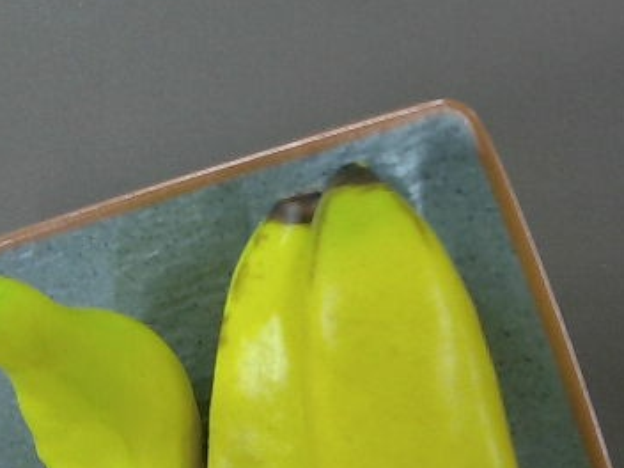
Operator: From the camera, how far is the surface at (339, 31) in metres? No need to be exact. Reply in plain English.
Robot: Judging by eye, the surface at (339, 31) is 0.26m from the camera.
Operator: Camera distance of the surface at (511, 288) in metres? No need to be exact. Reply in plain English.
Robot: The surface at (511, 288) sits 0.18m from the camera.
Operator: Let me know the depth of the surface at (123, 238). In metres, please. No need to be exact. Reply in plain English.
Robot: Looking through the camera, the surface at (123, 238) is about 0.21m away.
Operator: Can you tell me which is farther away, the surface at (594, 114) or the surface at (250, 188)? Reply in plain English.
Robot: Between the surface at (594, 114) and the surface at (250, 188), the one lying at greater depth is the surface at (594, 114).
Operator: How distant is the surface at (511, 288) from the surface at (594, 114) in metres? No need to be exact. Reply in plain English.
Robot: The vector from the surface at (594, 114) to the surface at (511, 288) has a length of 0.08m.
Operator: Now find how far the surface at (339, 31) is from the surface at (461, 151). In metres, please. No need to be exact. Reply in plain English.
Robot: The 3D distance between the surface at (461, 151) and the surface at (339, 31) comes to 0.10m.
